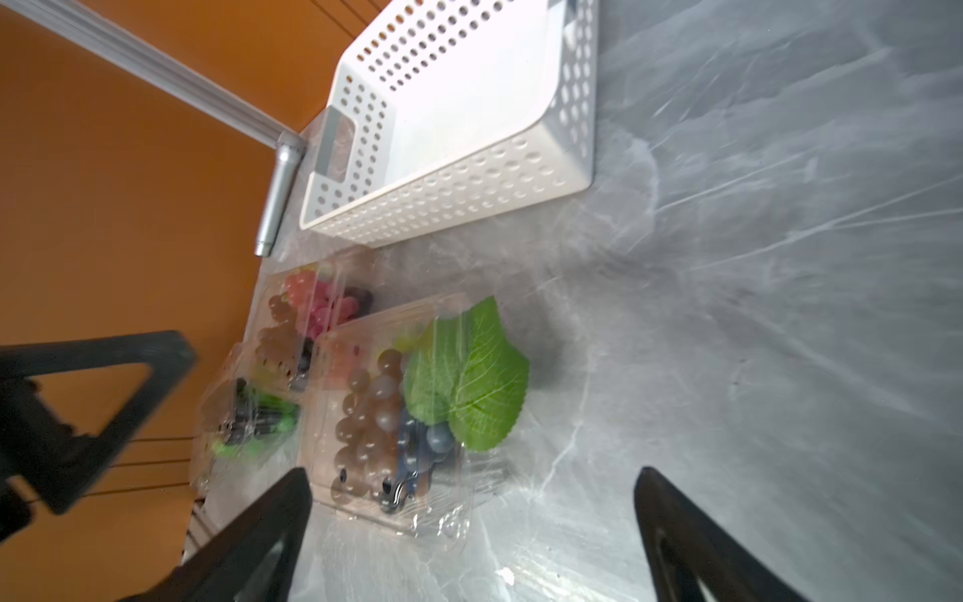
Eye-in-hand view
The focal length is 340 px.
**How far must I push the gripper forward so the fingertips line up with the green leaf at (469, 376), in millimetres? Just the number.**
91

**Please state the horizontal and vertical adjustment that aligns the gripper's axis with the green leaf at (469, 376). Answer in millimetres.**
2 to the left, then 38 down

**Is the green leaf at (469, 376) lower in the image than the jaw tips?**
no

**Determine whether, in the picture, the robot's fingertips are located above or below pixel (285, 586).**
above

